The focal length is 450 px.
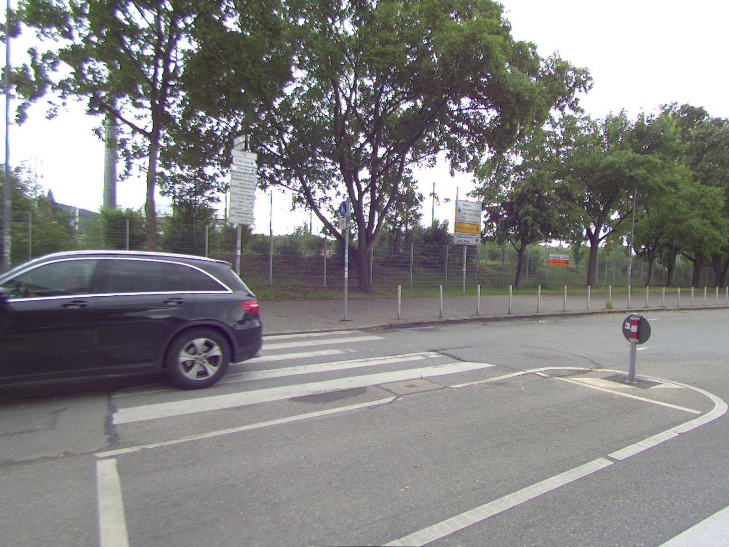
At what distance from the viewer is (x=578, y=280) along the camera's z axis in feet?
108

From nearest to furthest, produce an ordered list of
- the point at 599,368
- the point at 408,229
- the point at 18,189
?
1. the point at 599,368
2. the point at 18,189
3. the point at 408,229

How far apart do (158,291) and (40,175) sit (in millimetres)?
17875

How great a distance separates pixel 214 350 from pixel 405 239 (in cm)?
1974

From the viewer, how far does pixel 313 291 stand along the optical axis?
17371 mm

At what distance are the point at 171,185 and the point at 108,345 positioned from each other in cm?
1477

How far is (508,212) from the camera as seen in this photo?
83.3ft

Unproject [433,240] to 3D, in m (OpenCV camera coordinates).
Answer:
(3.97, -1.81, 25.83)

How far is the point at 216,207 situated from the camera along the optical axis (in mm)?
23343

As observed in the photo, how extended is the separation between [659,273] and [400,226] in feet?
118

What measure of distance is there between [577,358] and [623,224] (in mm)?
32538

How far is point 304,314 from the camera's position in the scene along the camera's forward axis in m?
12.4

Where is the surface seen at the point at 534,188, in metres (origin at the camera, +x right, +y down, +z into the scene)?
(9.47, -4.56, 24.77)

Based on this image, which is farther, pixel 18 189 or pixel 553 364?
pixel 18 189

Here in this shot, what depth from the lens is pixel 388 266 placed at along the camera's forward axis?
24.0 m

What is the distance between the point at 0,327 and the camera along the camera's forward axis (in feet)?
15.0

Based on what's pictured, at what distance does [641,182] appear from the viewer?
82.5 ft

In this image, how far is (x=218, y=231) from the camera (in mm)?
21404

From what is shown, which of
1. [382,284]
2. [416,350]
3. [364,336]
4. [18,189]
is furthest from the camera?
[382,284]

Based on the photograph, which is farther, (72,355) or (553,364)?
(553,364)

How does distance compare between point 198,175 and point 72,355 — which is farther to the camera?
point 198,175

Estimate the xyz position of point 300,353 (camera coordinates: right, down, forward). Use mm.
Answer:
(-1098, 1321, 7793)

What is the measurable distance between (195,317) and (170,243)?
13.7 m
